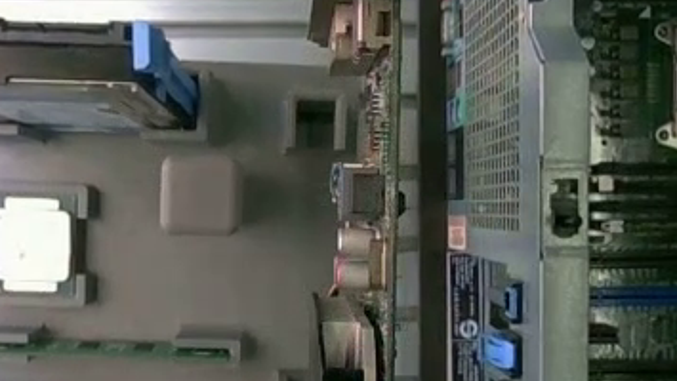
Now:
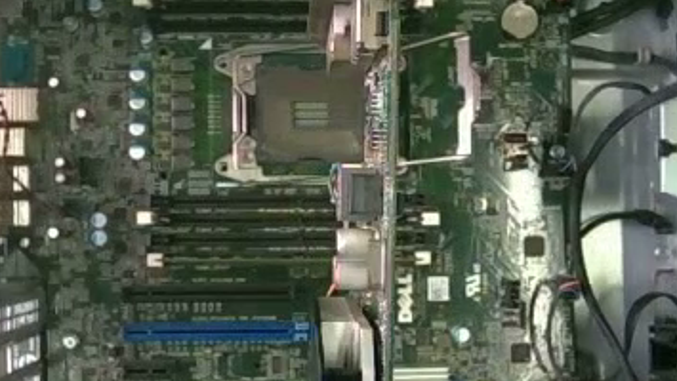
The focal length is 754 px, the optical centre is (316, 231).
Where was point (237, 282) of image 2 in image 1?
[672, 249]
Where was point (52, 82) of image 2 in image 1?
hidden
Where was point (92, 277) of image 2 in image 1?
hidden
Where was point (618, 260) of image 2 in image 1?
out of view
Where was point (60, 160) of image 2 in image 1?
hidden
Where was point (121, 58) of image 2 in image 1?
hidden
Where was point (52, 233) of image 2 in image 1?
hidden
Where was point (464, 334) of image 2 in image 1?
out of view
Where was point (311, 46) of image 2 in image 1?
out of view
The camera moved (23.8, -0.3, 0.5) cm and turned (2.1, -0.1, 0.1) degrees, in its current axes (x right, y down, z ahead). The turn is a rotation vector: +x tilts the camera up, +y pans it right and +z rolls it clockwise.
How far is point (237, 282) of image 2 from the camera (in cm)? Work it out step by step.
Same point in image 1: (672, 249)
Lens distortion: small
With the camera's turn undone = (672, 249) rotated by (-2.1, 0.1, -0.1) degrees = (674, 276)
Disparity in x = 674 - 237 = 437 px
Pixels from centre = 674 - 316 = 358 px
Depth = (focal length × move right - pixels from centre × move ahead) / disparity = (754 × 23.8 - 358 × 0.5) / 437 = (17945.2 - 179) / 437 = 17766.2 / 437 = 40.7 cm
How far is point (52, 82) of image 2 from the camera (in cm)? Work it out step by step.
Same point in image 1: hidden, so can't triangulate
Depth ≈ 39.2 cm
